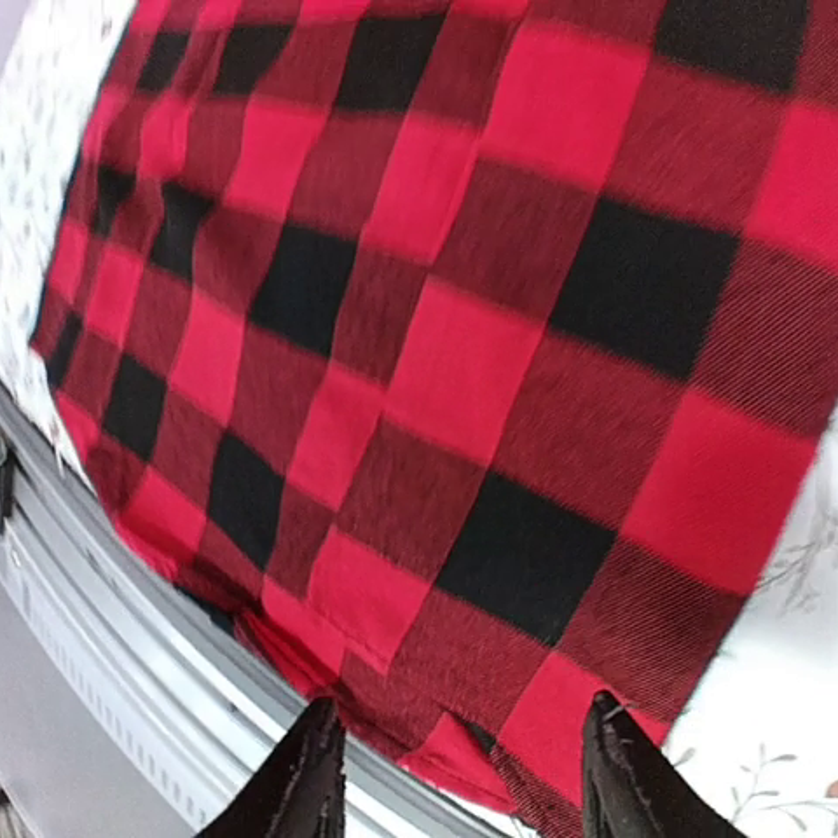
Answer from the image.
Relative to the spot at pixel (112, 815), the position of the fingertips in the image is higher.
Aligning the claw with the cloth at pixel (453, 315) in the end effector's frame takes 0.1 centimeters left and 4.3 centimeters up.
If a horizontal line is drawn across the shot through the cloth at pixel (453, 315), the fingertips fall below it.
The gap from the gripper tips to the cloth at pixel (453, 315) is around 10.7 centimeters.
